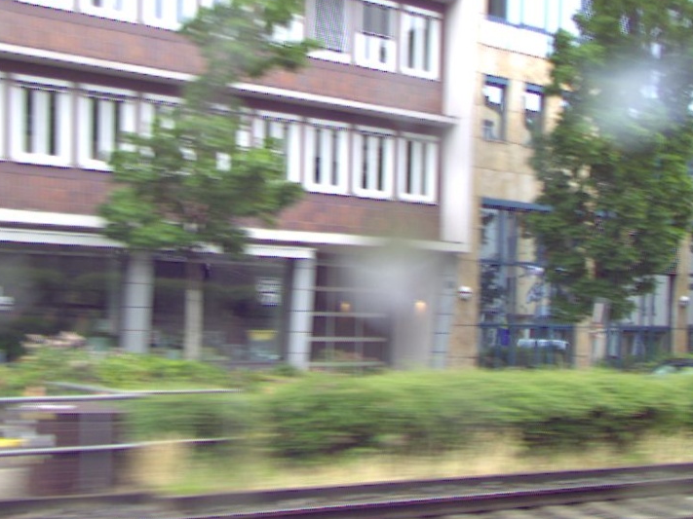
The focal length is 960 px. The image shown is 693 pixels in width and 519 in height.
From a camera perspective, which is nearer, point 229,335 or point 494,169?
point 229,335

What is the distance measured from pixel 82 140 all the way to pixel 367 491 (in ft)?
44.8

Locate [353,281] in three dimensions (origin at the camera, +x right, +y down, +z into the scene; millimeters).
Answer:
(122, 622, 27743)

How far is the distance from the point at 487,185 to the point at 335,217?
553 cm

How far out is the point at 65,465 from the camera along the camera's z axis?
7.89 meters

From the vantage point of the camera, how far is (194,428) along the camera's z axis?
9.24m

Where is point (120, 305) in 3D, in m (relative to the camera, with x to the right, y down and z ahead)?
(-5.09, 0.96, 21.14)

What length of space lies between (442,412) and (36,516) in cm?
529

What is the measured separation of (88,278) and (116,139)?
10.2 metres

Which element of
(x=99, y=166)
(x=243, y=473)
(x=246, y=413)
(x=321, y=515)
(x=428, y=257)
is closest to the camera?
(x=321, y=515)

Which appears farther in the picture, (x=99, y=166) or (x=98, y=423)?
(x=99, y=166)

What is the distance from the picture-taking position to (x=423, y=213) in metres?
26.8

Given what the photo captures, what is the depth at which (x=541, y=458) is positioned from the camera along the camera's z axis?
11374mm

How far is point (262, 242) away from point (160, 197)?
3.44m

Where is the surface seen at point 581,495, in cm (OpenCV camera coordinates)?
(234, 230, 993)

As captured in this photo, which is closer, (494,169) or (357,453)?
(357,453)

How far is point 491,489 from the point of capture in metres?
9.35

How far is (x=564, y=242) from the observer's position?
26483 millimetres

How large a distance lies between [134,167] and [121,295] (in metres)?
4.52

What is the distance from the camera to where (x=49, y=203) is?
63.3ft

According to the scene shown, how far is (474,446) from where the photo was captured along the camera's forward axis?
1104 centimetres

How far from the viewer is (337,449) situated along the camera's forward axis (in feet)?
32.5

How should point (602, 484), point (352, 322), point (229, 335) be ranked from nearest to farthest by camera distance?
point (602, 484)
point (229, 335)
point (352, 322)
